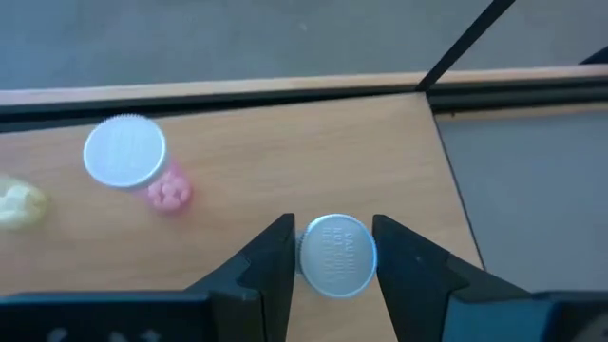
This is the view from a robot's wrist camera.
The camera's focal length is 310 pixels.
1. The pink bottle located at (134, 161) is the target. Which way does the white-capped bottle located at (337, 256) have to move in the image to reach it, right or left? Format: JSON
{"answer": "left"}
2. Considering the gripper fingers open to 60 mm, is the white-capped bottle located at (337, 256) narrow enough to fit between them? Format: JSON
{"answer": true}
3. In image coordinates, must the white-capped bottle located at (337, 256) move up or down to reach the pink bottle located at (134, 161)? Format: JSON
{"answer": "up"}
